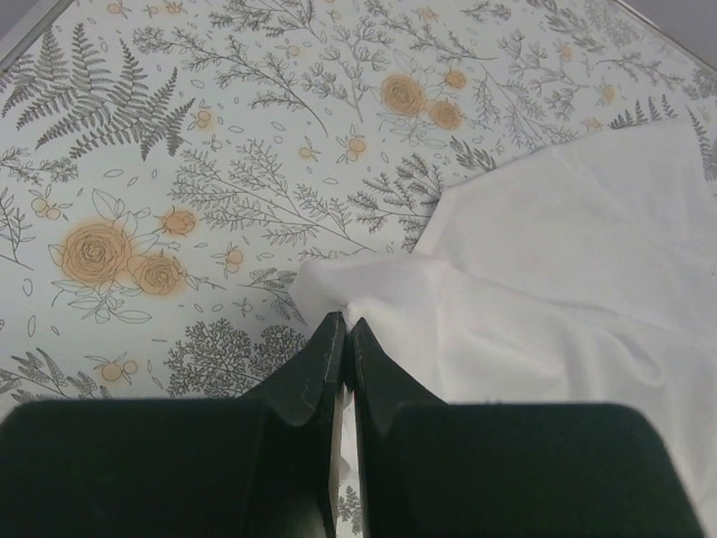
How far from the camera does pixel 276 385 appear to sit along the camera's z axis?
87 millimetres

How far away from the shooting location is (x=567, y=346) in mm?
343

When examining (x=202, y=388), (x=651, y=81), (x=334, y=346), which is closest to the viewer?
(x=334, y=346)

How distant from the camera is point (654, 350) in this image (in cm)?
36.9

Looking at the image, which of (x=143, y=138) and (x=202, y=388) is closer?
(x=202, y=388)

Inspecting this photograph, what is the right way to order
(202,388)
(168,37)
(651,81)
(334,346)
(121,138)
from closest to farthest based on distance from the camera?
(334,346)
(202,388)
(121,138)
(168,37)
(651,81)

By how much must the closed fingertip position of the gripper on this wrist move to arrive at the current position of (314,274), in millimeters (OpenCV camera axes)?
(-22, -17, 138)

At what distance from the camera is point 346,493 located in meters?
0.111

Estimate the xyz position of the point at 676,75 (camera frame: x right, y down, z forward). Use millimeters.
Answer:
(344, -208, 457)

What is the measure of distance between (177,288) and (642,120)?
0.458m

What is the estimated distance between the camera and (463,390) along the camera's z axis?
0.322 m

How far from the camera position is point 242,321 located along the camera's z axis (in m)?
0.299

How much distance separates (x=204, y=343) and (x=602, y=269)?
0.333 m

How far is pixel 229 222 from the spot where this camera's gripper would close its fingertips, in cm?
19.0

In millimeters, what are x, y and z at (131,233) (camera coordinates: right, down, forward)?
(-146, -27, 293)

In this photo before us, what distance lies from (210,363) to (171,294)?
0.053m

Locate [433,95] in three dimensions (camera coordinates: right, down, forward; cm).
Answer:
(7.2, -15.3, 37.6)

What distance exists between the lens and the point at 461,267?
1.136ft

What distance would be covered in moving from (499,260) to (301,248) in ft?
0.527

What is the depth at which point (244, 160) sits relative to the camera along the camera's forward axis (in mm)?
323

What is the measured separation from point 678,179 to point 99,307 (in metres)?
0.517

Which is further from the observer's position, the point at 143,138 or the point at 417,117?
the point at 417,117

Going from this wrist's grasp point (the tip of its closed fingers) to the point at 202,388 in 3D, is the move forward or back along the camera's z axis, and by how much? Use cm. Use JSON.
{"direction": "forward", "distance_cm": 13.5}

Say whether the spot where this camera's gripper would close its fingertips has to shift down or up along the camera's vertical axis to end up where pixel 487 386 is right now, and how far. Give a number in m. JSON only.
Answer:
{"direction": "down", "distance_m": 0.066}

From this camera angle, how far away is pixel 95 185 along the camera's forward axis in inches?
11.59

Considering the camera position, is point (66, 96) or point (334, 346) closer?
point (334, 346)

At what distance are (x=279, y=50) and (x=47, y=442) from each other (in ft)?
1.221
